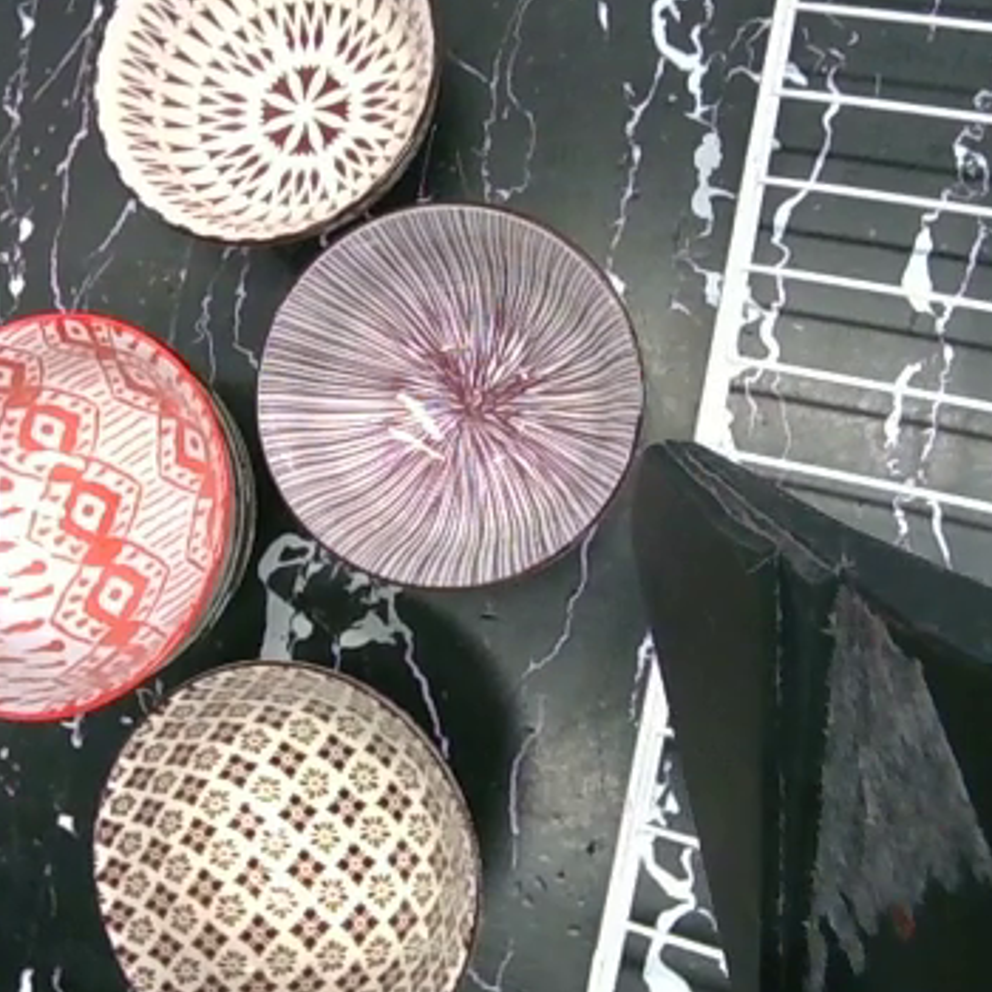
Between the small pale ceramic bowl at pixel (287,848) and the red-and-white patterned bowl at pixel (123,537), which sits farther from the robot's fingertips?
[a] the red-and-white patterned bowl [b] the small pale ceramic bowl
[a] the red-and-white patterned bowl
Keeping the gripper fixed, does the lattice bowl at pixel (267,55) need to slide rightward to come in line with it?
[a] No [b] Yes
[b] Yes
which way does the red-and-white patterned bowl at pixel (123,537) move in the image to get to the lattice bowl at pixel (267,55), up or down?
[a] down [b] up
[b] up
